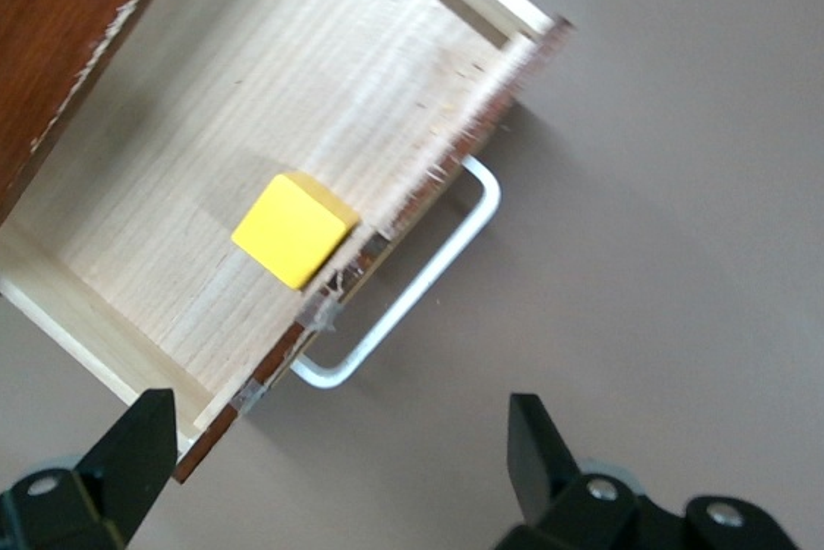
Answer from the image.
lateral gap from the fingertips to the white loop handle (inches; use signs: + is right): -1
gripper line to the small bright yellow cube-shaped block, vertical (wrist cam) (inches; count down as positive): -1
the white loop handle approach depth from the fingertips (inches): 7
